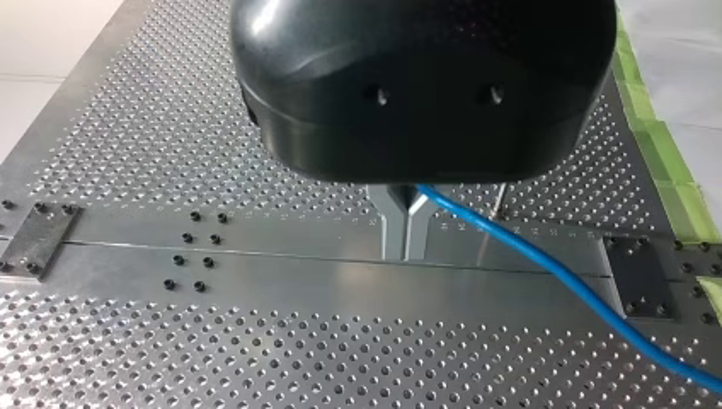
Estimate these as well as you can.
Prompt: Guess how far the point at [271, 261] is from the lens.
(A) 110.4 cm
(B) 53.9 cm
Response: (B) 53.9 cm

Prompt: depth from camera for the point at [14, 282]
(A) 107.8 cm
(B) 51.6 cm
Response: (B) 51.6 cm

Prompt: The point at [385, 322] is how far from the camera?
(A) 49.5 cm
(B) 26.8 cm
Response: (A) 49.5 cm

